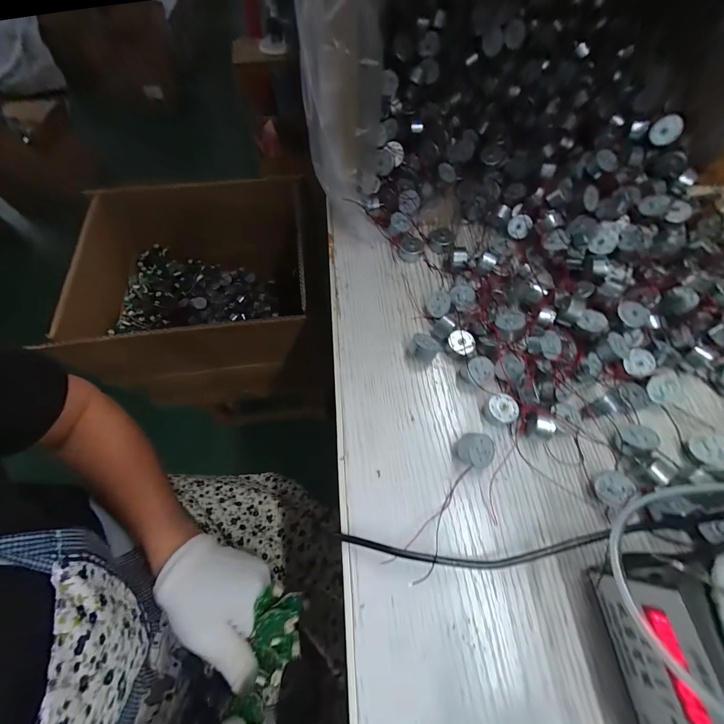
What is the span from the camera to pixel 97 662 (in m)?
0.179

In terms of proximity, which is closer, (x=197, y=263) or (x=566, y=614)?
(x=566, y=614)

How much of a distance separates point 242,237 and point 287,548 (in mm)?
556

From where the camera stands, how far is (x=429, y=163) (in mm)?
344

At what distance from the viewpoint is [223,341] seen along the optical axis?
1.481ft

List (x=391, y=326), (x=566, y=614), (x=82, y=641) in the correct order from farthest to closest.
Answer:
(x=391, y=326), (x=566, y=614), (x=82, y=641)

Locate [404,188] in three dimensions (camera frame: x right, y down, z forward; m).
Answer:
(0.045, -0.182, 0.327)

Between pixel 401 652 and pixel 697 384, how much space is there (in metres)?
0.316

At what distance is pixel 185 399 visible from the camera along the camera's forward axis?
21.69 inches

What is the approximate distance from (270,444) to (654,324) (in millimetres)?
853

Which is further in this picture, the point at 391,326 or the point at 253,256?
the point at 253,256

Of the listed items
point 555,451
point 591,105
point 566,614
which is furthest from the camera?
point 591,105

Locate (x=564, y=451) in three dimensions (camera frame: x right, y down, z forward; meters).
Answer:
(0.154, 0.068, 0.237)

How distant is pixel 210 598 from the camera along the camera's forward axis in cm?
26.2

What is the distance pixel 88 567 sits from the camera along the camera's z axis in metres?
0.196

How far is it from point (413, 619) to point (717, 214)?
465mm

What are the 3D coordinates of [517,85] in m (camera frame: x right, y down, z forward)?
(0.169, -0.302, 0.340)

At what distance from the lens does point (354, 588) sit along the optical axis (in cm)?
20.1

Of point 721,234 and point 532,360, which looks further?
point 721,234

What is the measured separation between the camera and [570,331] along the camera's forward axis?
0.272m

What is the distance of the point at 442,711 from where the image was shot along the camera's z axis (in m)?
0.177

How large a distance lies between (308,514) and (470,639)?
23.4 centimetres

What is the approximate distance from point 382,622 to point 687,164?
0.480 metres
